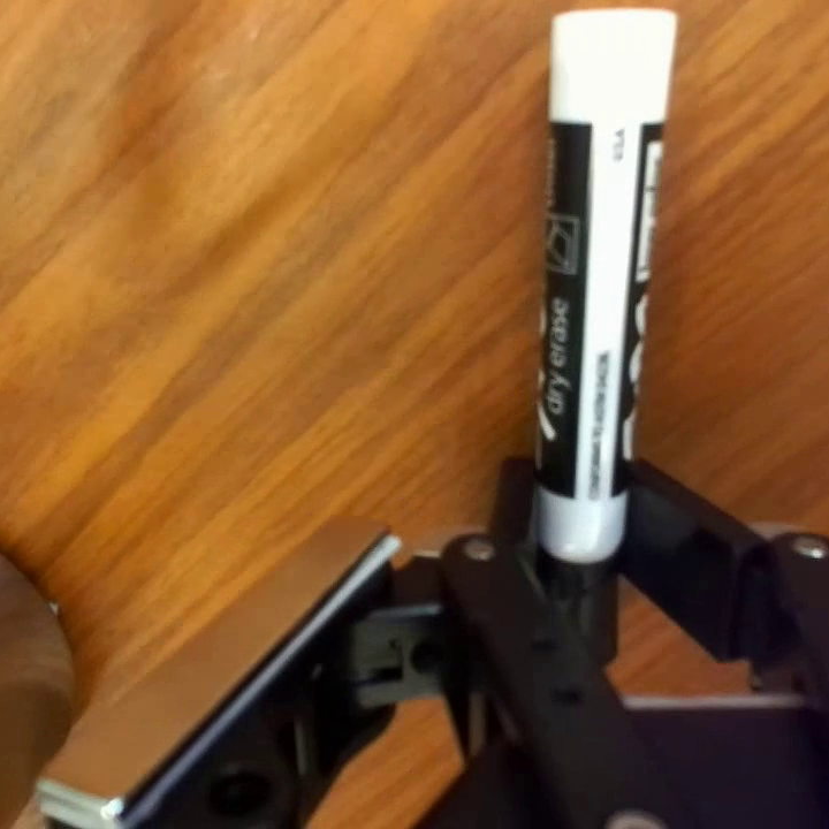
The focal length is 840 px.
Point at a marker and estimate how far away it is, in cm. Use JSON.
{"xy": [611, 42], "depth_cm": 12.1}
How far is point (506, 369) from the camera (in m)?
0.18
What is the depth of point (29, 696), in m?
0.19
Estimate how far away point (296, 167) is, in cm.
16.6
